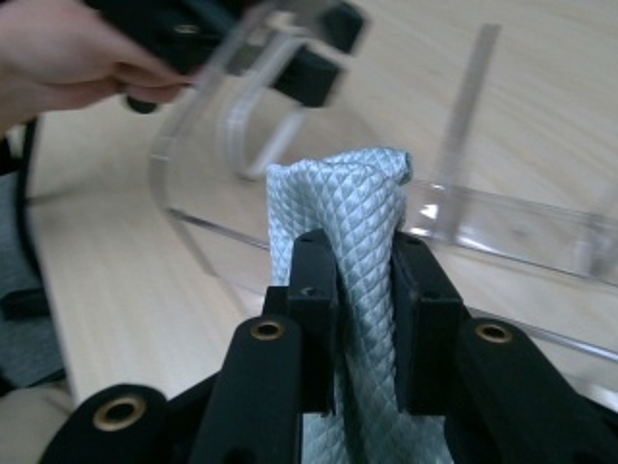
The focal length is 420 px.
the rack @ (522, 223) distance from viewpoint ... 261 mm
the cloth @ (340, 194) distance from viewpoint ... 95 mm
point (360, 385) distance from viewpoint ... 85 mm
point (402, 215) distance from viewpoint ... 103 mm
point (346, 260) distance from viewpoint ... 91 mm
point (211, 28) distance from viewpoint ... 177 mm
